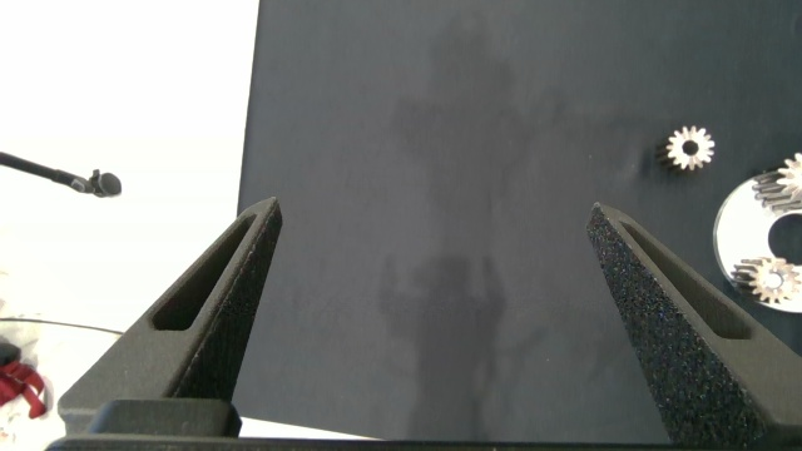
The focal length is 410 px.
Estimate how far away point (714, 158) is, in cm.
40.8
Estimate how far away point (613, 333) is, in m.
0.41
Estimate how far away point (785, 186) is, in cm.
38.2
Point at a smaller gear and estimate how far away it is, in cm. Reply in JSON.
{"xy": [767, 276], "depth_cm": 37.0}
